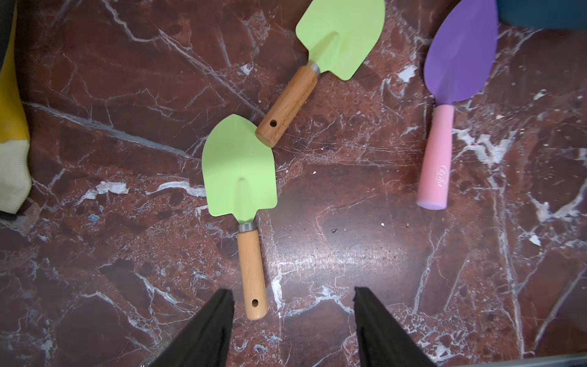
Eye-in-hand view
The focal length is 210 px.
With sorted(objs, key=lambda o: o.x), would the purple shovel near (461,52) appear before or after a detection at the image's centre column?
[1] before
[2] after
[2]

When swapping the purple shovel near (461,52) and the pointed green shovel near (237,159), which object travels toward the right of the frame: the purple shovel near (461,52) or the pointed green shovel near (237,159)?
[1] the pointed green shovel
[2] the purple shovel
[1]

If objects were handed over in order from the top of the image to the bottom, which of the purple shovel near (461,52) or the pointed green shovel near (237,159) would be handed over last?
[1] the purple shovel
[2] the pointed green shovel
[2]

